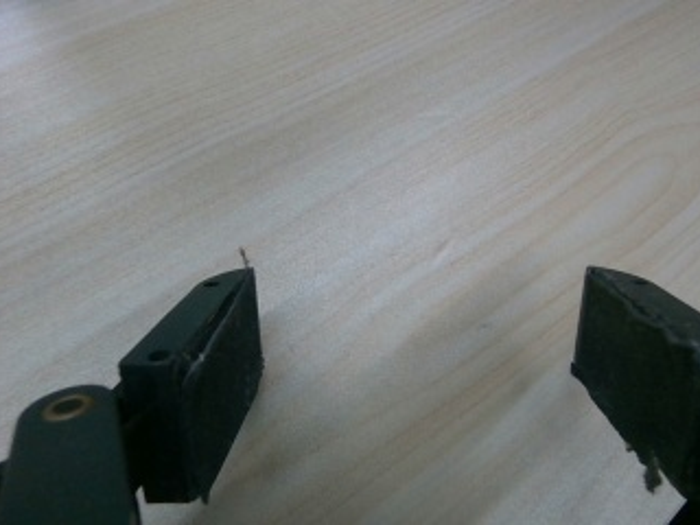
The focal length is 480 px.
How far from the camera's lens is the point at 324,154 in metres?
0.132

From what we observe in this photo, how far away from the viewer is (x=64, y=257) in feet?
0.377

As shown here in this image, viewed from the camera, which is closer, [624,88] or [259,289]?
[259,289]

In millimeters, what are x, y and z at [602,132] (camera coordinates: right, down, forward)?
(80, -41, 144)

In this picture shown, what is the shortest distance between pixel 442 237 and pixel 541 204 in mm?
32

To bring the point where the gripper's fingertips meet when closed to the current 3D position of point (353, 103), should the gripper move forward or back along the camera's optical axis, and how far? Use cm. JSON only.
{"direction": "forward", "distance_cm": 2.7}

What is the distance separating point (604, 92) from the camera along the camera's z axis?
0.150m

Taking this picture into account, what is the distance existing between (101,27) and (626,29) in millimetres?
173

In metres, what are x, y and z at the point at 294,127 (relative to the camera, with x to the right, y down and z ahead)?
(-0.015, -0.038, 0.134)

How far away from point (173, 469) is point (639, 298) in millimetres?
75

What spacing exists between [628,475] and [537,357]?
3.3cm

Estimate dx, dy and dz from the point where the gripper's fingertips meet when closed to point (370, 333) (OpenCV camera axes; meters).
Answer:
(-0.012, 0.009, 0.001)

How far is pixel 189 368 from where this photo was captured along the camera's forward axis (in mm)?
66

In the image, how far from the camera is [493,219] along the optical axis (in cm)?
12.8

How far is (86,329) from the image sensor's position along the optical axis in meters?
0.109

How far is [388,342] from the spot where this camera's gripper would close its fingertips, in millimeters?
14

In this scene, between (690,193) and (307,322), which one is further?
(690,193)

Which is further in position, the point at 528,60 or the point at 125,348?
the point at 528,60

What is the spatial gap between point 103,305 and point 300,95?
0.252 ft

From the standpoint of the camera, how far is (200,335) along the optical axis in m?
0.071

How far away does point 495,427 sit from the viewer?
107mm

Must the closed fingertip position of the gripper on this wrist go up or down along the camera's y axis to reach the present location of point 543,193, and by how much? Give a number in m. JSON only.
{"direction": "up", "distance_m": 0.027}

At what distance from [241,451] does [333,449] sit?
0.019m

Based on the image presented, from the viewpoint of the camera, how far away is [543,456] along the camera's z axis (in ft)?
0.347

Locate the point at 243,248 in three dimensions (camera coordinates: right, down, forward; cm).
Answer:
(-2.6, -0.3, 11.9)
